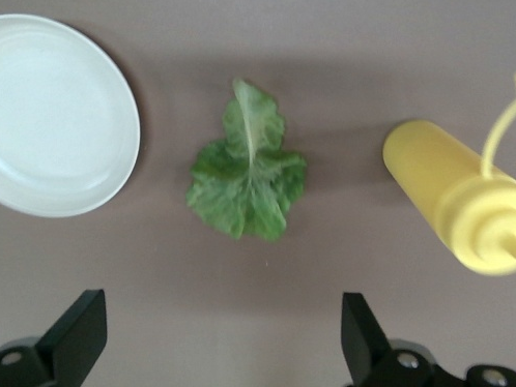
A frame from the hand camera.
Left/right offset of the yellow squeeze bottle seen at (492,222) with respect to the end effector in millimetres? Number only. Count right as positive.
+158
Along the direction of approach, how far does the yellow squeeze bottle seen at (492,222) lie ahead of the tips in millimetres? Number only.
81
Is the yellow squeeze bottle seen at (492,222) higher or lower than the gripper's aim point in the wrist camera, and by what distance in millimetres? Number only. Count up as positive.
+9
